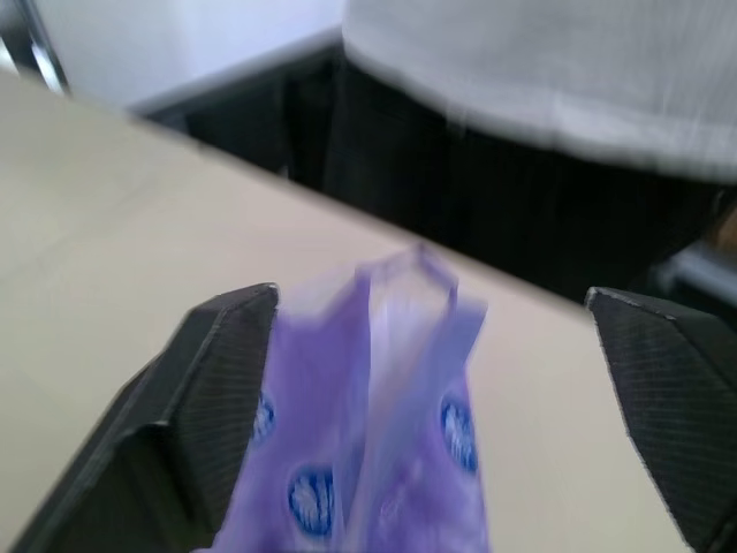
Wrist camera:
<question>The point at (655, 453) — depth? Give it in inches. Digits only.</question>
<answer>3</answer>
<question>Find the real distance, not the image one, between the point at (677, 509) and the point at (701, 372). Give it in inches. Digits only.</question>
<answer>1</answer>
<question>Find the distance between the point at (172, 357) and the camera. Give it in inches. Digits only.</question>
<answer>3</answer>
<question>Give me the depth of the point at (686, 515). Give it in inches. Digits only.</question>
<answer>3</answer>
